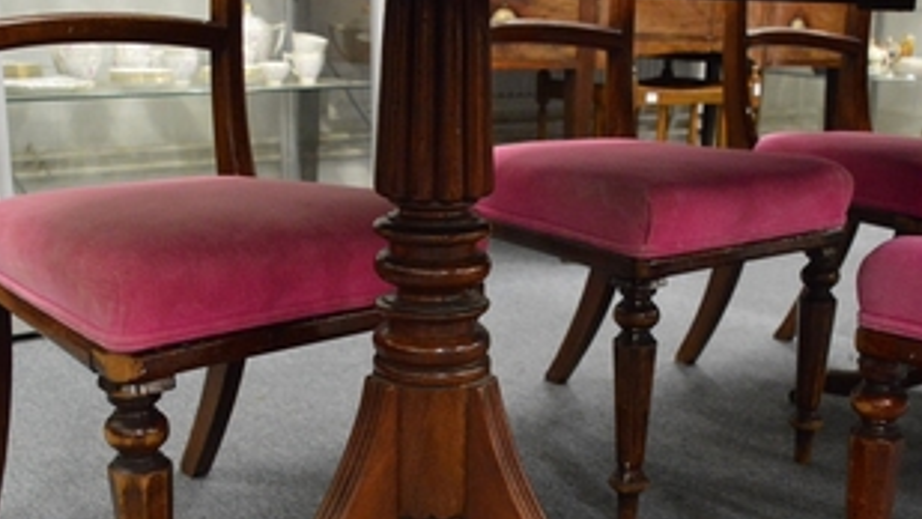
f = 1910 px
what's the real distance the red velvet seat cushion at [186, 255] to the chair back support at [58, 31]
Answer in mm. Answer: Around 520 mm
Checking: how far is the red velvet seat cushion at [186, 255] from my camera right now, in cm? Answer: Around 203.2 cm
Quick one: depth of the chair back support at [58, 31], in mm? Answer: Around 2396 mm
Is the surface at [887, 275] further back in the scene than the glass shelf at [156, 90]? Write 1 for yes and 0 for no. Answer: 0
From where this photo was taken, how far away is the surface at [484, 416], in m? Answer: Around 2.084 m
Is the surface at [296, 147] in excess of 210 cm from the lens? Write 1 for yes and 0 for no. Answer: 1
